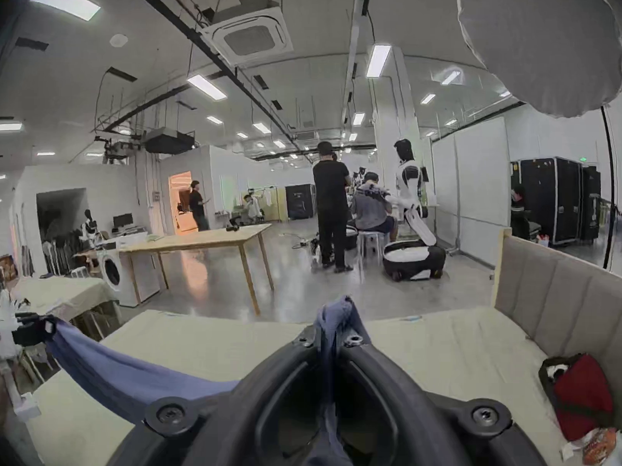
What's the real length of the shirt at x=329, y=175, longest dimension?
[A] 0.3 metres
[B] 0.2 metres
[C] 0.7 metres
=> C
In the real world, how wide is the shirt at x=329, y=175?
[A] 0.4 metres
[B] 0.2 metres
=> A
